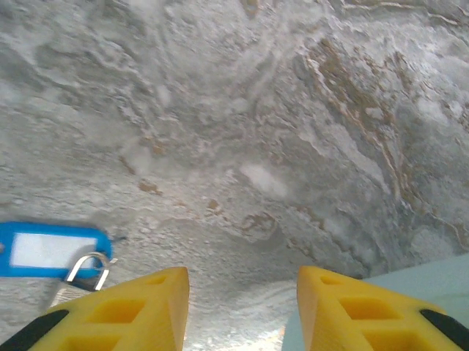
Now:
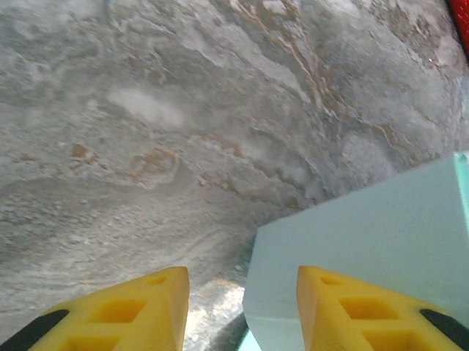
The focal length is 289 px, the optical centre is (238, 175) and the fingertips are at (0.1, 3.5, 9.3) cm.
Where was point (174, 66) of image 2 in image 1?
[289, 152]
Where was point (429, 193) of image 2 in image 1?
out of view
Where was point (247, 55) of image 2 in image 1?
[345, 149]
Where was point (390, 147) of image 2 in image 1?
[461, 246]
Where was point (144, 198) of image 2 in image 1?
[246, 248]
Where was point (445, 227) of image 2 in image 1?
out of view
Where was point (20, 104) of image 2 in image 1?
[187, 166]
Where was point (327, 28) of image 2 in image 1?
[417, 132]
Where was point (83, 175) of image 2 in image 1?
[211, 223]
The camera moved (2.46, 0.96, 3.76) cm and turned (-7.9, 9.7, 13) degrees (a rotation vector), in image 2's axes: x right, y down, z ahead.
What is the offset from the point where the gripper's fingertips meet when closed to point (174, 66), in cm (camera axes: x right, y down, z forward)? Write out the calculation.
In image 1: (289, 152)
Lens distortion: small
Corrected for the turn = (289, 152) rotated by (7.9, -9.7, -13) degrees = (229, 107)
Disparity in x = 229 − 174 = 55 px
Pixels from centre = 229 − 238 = -9 px
Depth = (focal length × move right − pixels from centre × move ahead) ÷ disparity = (289 × 2.46 − (-9) × 3.76) ÷ 55 = (710.94 − (-33.84)) ÷ 55 = 744.78 ÷ 55 = 13.5 cm
Right of the camera = (x − centre x) × depth ÷ focal length = (174 − 238) × 13.5 ÷ 289 = -3.0 cm
Down from the camera = (y − centre y) × depth ÷ focal length = (66 − 175) × 13.5 ÷ 289 = -5.1 cm
Offset = (right, down, depth) − fingertips = (-3.0, -5.1, 13.5) − (0.1, 3.5, 9.3) = (-3.1, -8.6, 4.2) cm
Between the fingers? no
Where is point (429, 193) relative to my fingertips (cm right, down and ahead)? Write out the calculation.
In image 1: out of view, so can't triangulate
Depth ≈ 8.3 cm
Right of the camera = (x − centre x) × depth ÷ focal length = (429 − 238) × 8.3 ÷ 289 = 5.5 cm
Down from the camera = (y − centre y) × depth ÷ focal length = (193 − 175) × 8.3 ÷ 289 = 0.5 cm
Offset = (right, down, depth) − fingertips = (5.5, 0.5, 8.3) − (0.1, 3.5, 9.3) = (5.4, -3.0, -1.0) cm
Between the fingers? no
